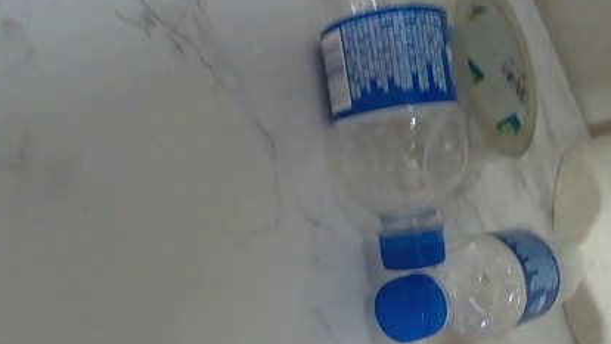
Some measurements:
The physical width of the blue label comes out to 5.4 centimetres.
The blue label is at a depth of 23.8 centimetres.
